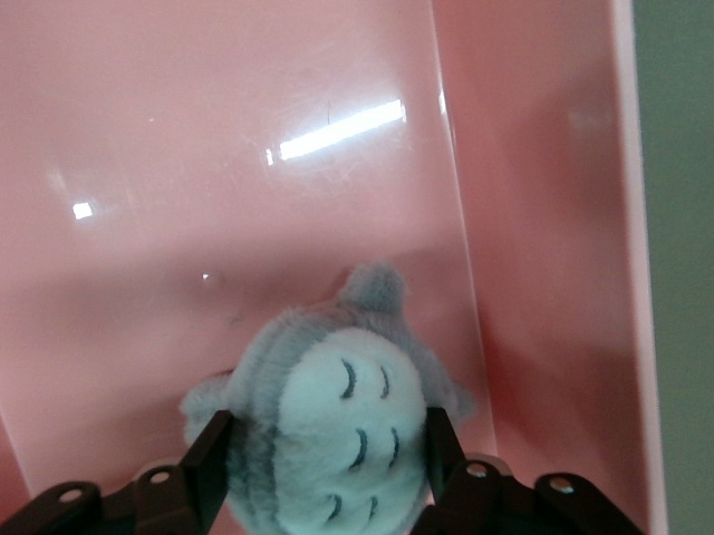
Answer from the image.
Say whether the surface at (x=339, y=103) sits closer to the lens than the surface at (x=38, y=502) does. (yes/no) No.
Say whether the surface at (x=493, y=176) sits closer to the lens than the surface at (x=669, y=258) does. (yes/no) Yes.
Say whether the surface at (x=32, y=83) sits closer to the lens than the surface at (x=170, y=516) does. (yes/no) No.
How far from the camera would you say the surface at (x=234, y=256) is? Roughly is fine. 18cm.
